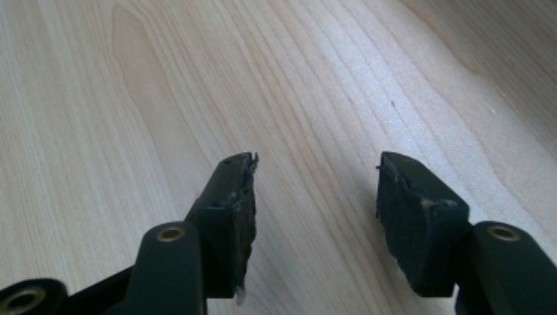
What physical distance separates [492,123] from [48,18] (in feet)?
0.833

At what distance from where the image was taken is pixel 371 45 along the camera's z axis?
144 mm

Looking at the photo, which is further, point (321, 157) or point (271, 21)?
point (271, 21)

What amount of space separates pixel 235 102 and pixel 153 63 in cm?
5.6

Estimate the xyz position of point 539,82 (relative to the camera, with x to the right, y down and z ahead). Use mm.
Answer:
(101, -29, 121)

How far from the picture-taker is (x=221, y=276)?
76 mm

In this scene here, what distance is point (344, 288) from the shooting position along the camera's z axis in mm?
124

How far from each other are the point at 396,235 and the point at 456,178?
51 mm

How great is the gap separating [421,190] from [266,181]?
79 millimetres

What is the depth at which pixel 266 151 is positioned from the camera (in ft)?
0.479

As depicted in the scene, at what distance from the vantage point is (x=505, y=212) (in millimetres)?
114

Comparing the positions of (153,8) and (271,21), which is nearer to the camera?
(271,21)

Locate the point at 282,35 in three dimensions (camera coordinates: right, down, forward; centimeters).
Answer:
(0.2, -5.9, 15.8)

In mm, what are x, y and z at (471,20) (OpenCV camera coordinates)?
(81, -58, 134)

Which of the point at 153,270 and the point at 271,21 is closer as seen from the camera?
the point at 153,270

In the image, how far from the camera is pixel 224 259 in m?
0.075

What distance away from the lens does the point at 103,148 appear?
17.3 cm

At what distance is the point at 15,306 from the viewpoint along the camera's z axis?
0.182 ft

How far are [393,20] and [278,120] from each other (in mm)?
68

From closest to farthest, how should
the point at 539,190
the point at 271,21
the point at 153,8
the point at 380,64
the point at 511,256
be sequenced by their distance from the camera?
the point at 511,256, the point at 539,190, the point at 380,64, the point at 271,21, the point at 153,8

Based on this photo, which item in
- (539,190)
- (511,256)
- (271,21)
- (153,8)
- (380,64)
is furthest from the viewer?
(153,8)

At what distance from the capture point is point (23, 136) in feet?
0.631

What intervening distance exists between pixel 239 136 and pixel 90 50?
113mm
